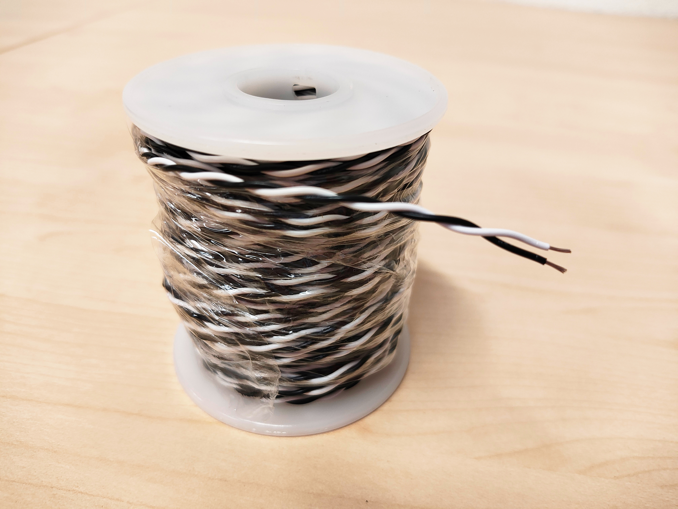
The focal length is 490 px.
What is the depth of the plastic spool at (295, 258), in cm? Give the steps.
Edges: (283, 44), (283, 435)
Actual span ≈ 10.5 cm
Span in the image = 435 - 44 = 391 px
Depth = focal length * actual span / span in the image = 490 * 10.5 / 391 = 13.2 cm
